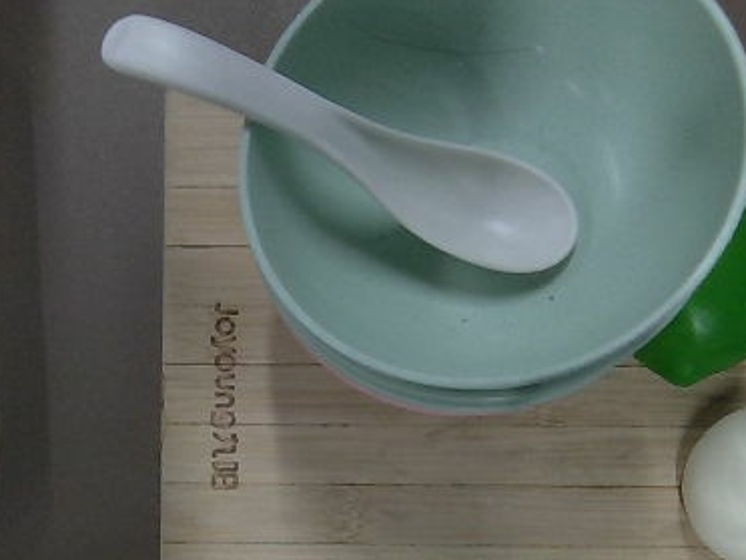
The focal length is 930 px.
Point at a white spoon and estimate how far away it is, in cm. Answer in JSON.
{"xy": [480, 205], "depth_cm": 28.9}
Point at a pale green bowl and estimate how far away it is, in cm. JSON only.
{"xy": [568, 53], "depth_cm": 28.2}
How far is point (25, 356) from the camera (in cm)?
36.7
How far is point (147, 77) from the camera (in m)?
0.26
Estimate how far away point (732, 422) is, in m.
0.33
